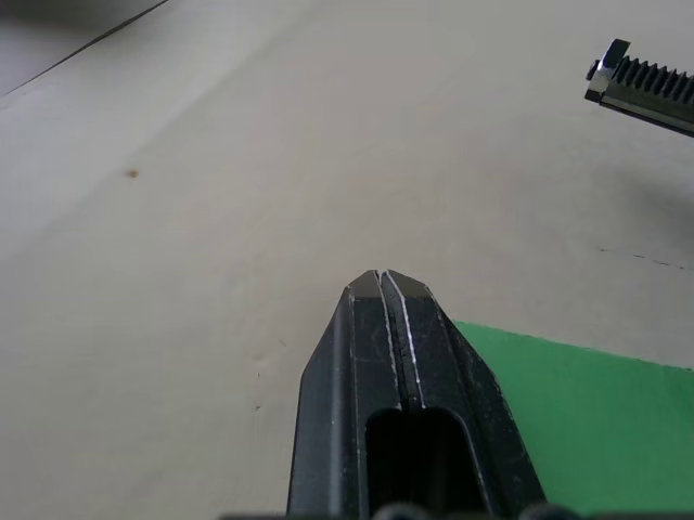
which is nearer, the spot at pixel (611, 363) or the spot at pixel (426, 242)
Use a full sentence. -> Between the spot at pixel (611, 363) and the spot at pixel (426, 242), the one more in the foreground is the spot at pixel (611, 363).
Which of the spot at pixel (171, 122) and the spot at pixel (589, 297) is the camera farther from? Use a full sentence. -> Seen from the camera, of the spot at pixel (171, 122) and the spot at pixel (589, 297) the further one is the spot at pixel (171, 122).
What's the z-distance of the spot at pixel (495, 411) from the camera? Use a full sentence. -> The image puts the spot at pixel (495, 411) at a depth of 6.1cm.
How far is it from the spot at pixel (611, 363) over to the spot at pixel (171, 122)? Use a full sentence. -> The 3D distance between the spot at pixel (611, 363) and the spot at pixel (171, 122) comes to 14.7cm.
